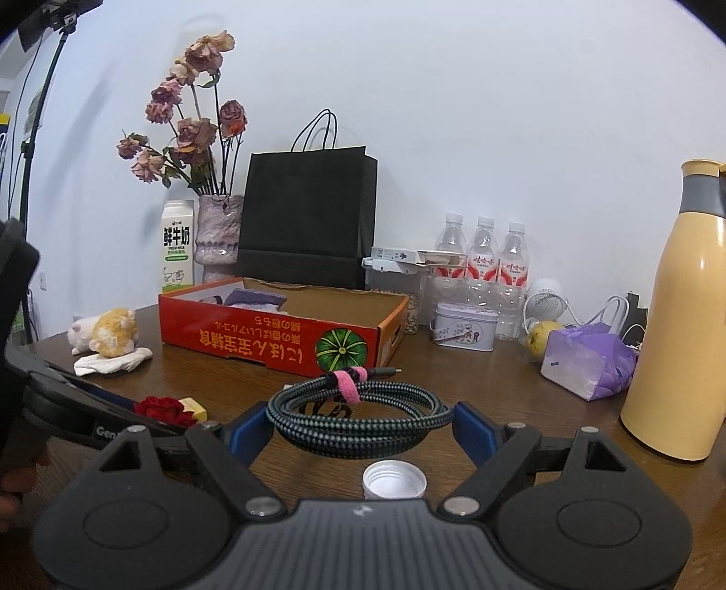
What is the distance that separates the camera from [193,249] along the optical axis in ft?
2.110

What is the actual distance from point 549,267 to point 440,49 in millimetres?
525

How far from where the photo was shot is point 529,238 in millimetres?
591

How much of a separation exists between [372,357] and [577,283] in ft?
1.633

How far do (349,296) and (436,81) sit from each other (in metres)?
0.492

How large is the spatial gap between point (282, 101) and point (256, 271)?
417 millimetres

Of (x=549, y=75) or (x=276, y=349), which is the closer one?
(x=276, y=349)

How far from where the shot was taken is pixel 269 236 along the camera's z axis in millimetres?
608

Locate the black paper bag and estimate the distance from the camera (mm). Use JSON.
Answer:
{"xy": [309, 213], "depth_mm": 579}

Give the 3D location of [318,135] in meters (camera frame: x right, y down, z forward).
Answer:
(-0.100, -0.416, 0.644)

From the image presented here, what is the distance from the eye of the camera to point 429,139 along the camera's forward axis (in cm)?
59.3

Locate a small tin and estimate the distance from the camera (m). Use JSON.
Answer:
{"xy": [462, 326], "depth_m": 0.529}

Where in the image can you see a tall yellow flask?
[676,317]

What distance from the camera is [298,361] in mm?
376

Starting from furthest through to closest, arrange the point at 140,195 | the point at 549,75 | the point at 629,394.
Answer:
the point at 140,195, the point at 549,75, the point at 629,394

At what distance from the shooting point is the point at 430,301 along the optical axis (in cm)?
60.8

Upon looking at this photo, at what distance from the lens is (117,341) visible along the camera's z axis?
0.332m

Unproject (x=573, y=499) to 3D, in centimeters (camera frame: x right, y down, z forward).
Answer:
(4.1, 3.4, 5.1)

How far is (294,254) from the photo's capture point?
1.966ft

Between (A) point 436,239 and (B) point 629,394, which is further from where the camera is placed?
(A) point 436,239

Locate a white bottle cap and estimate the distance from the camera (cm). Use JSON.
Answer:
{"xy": [394, 480], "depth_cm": 19.8}

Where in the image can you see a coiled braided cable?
(359, 425)

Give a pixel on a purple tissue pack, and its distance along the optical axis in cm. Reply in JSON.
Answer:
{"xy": [586, 358], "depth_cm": 36.2}
